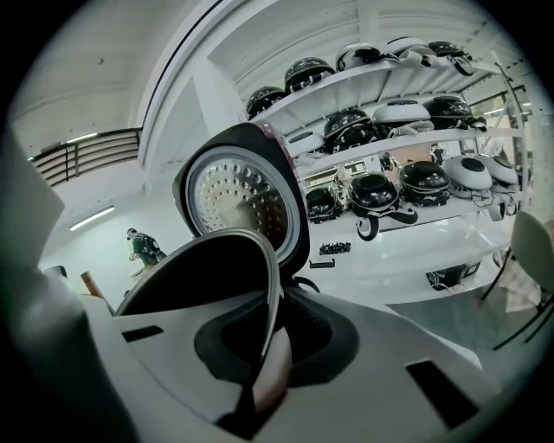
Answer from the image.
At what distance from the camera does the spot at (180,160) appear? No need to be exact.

2474 millimeters

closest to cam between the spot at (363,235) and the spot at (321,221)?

The spot at (363,235)

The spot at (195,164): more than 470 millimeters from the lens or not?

No

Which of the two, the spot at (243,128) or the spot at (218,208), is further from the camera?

The spot at (218,208)

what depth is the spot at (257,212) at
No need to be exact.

211 millimeters

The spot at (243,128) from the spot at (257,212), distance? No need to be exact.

123 millimeters

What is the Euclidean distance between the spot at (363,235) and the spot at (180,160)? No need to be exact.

3704 millimeters

